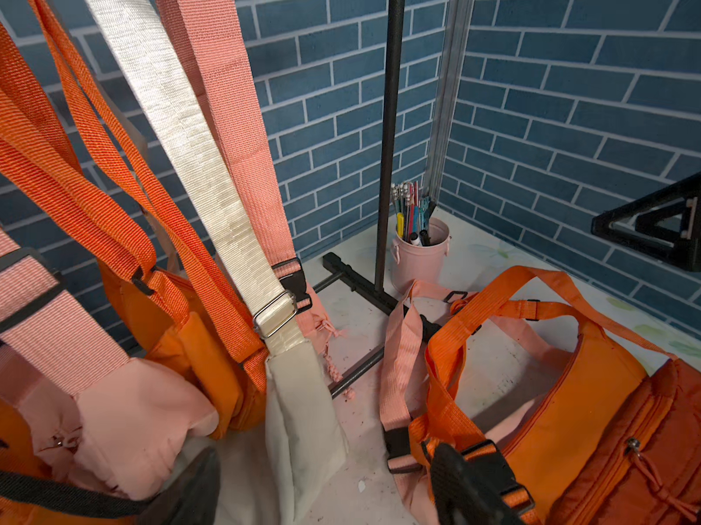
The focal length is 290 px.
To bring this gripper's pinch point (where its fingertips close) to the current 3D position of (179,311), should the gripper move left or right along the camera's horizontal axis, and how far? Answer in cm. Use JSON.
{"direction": "left", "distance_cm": 12.8}

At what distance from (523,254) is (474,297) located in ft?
0.72

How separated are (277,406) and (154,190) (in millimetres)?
187

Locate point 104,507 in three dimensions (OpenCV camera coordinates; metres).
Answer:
(-0.169, 0.158, 0.179)

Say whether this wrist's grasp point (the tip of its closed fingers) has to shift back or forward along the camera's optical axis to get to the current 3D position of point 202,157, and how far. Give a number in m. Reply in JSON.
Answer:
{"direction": "forward", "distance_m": 0.091}

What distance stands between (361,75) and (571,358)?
1.812 ft

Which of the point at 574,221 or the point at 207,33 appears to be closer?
the point at 207,33

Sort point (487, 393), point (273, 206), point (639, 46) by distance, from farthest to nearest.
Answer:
point (639, 46) > point (487, 393) > point (273, 206)

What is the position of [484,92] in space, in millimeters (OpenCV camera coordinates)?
(275, -331, 664)

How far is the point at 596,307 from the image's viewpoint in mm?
561

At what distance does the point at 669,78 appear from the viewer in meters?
0.47

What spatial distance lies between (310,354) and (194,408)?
10.3 cm

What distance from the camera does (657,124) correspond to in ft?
1.61

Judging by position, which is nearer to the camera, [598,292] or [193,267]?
[193,267]

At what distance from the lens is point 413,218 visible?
51.3 cm

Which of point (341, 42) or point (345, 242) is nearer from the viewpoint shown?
point (341, 42)

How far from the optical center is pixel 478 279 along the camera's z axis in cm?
60.7

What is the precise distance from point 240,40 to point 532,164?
24.36 inches

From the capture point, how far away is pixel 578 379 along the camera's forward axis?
0.38 m

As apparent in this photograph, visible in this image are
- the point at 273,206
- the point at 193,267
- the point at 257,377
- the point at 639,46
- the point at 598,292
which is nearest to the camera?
the point at 193,267

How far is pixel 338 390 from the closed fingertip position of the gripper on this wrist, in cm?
36.4

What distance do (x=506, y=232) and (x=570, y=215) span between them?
136 mm

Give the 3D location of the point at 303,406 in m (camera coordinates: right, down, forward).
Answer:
(-0.042, 0.119, 0.249)

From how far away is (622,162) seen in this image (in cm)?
53.9

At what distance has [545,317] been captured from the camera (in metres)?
0.46

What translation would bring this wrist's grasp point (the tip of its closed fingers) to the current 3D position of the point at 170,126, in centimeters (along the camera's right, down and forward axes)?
(-10.0, -13.2, 8.0)

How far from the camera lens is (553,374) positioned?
46.0 centimetres
